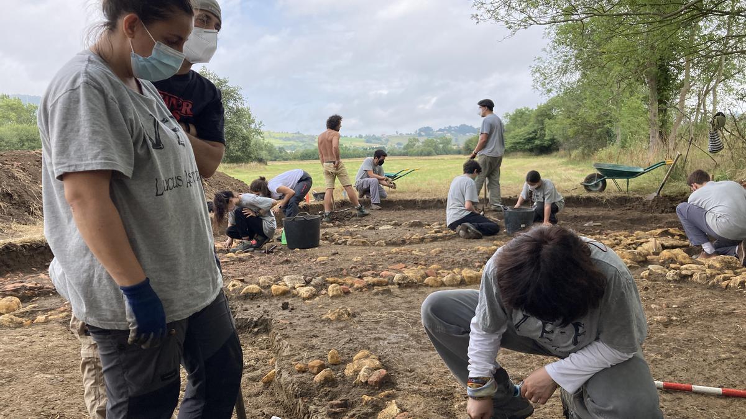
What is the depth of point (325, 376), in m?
2.406
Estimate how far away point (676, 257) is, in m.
4.430
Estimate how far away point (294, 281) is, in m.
4.148
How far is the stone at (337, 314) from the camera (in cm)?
328.1
